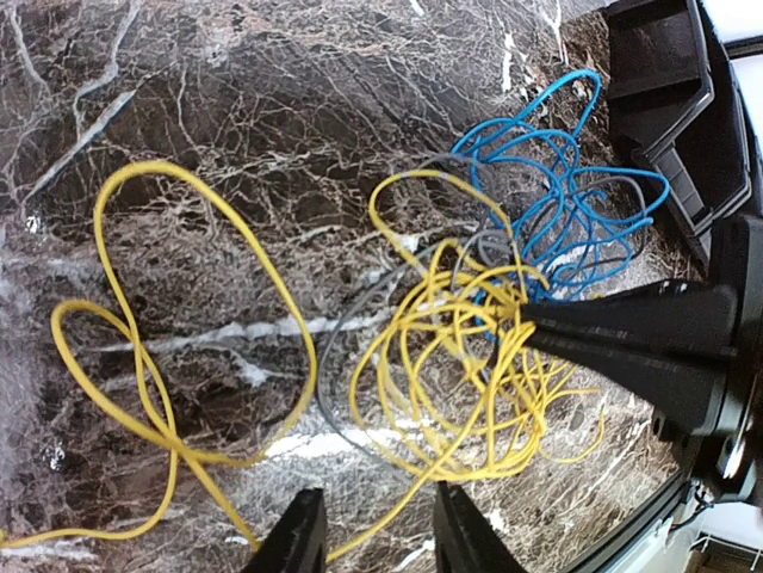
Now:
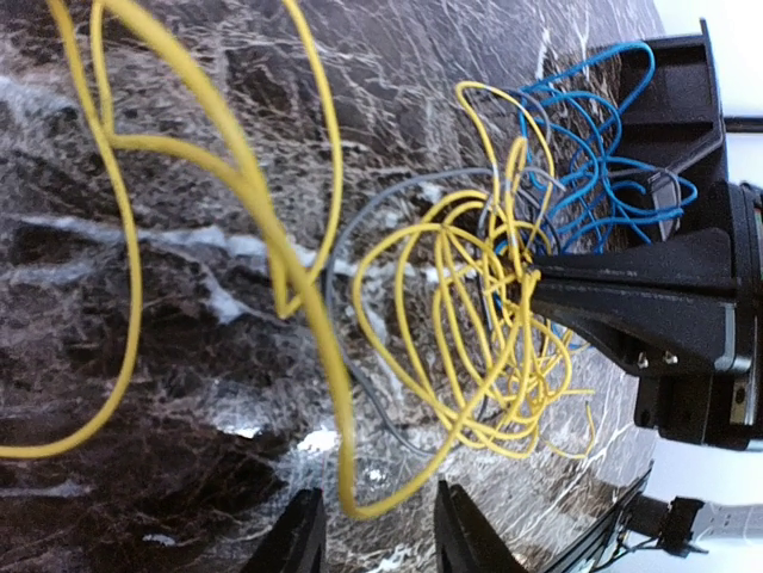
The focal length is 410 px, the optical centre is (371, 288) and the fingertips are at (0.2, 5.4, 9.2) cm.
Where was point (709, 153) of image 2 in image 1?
[701, 112]
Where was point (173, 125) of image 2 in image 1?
[185, 261]
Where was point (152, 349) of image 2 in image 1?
[209, 413]
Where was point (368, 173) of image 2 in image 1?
[346, 246]
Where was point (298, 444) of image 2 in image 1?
[331, 460]
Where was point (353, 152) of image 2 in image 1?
[329, 234]
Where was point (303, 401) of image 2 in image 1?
[328, 428]
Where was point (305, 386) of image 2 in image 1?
[328, 417]
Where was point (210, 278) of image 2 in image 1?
[239, 358]
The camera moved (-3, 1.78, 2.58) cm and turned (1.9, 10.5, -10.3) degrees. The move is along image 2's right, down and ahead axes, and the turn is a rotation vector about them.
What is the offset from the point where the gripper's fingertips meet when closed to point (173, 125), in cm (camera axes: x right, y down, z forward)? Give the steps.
In image 1: (185, 261)
Lens distortion: too large to triangulate
Estimated depth: about 7.3 cm
Right of the camera: about -4.1 cm
Down from the camera: about -3.3 cm
Offset = (right, down, depth) - fingertips = (-4.1, -3.3, 7.3) - (0.2, 5.4, 9.2) = (-4.3, -8.7, -1.9) cm
Would closing now pinch that exact spot? no
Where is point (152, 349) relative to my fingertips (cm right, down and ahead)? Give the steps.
In image 1: (209, 413)
Lens distortion: large, but it has little effect on this depth
Without the rotation = (209, 413) rotated by (-1.9, -10.5, 10.3) degrees = (88, 400)
Disparity in x = 88 - 152 = -64 px
Pixels from centre = 88 - 371 = -283 px
Depth = (focal length * move right - pixels from centre * move ahead) / disparity = (410 * (-3) - (-283) * 2.58) / (-64) = (-1230 - (-730.14)) / (-64) = -499.86 / (-64) = 7.8 cm
Right of the camera: about -4.7 cm
Down from the camera: about 1.3 cm
Offset = (right, down, depth) - fingertips = (-4.7, 1.3, 7.8) - (0.2, 5.4, 9.2) = (-4.9, -4.1, -1.4) cm
Would closing now pinch that exact spot? no
